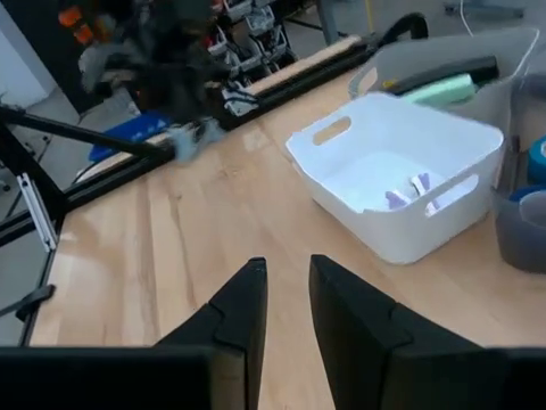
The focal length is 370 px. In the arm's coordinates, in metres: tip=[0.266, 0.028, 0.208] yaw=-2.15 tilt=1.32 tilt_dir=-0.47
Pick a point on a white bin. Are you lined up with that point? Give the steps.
White bin: pixel (389, 148)
Going straight down, the gripper lands: below the image
Error right in the image: about 0.100 m
Error up in the image: about 0.359 m
Image right, in the arm's axes = (cos(yaw), sin(yaw)) = (cos(-2.15), sin(-2.15)) = (-0.547, -0.837)
Image up, in the arm's axes = (-sin(yaw), cos(yaw)) = (0.837, -0.547)
Move = error right * image right + error up * image up = 0.100 * (-0.547, -0.837) + 0.359 * (0.837, -0.547) = (0.246, -0.280) m
Target = tip + move = (0.266, 0.028) + (0.246, -0.280) = (0.512, -0.252) m
Distance to move = sqrt(0.246^2 + (-0.280)^2) = 0.373 m
Lined up (within 0.02 m)? 0.373 >= 0.02, so no
